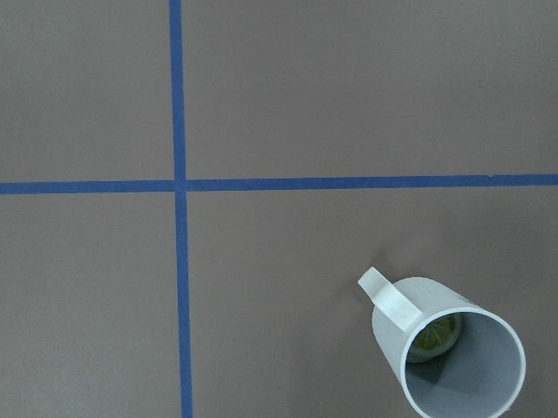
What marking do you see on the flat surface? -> Two straight blue lines cross each other on the surface.
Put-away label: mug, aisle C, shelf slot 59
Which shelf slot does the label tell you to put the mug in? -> The label says the mug goes in shelf slot 59.
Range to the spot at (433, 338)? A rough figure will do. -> ~14 inches
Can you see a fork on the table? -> No, there's no fork.
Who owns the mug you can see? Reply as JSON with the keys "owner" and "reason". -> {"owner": null, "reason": "The photo doesn't show who owns the mug."}
